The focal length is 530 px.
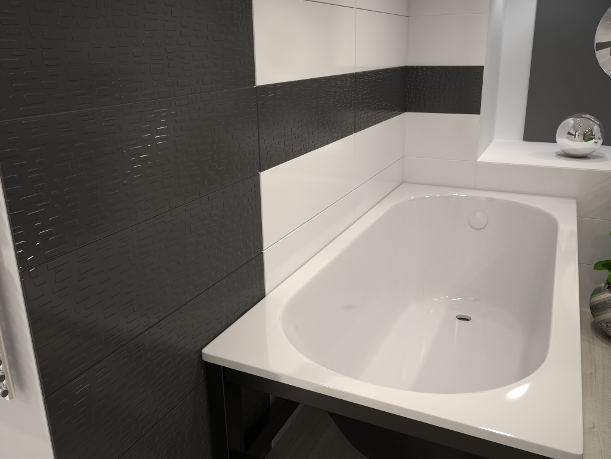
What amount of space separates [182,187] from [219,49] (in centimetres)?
41

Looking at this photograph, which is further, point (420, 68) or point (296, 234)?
point (420, 68)

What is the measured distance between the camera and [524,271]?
2.94 m

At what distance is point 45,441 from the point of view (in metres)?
1.12

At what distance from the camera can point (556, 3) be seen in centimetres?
349

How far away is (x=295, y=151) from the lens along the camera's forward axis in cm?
199

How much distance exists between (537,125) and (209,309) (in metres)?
3.04

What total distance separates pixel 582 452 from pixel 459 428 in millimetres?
257

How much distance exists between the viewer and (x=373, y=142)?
2.81 metres

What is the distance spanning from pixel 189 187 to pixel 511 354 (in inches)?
77.7

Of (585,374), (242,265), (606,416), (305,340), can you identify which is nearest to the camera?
(242,265)

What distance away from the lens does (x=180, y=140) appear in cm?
138

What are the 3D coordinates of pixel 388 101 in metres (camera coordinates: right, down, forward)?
(0.46, -0.62, 2.96)

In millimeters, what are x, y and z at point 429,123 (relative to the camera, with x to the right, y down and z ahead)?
(762, -545, 3257)

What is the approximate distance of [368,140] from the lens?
273 centimetres

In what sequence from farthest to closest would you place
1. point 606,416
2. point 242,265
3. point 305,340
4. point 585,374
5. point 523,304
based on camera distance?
point 523,304, point 585,374, point 606,416, point 305,340, point 242,265

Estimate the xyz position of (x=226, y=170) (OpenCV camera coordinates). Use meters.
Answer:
(-0.24, -0.13, 1.58)

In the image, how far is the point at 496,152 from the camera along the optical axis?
3434 mm

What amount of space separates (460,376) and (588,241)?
1.23 metres

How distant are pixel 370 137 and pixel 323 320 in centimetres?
107

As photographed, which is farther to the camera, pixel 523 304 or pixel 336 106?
pixel 523 304

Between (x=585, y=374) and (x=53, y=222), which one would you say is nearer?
(x=53, y=222)

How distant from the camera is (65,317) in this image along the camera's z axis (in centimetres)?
111
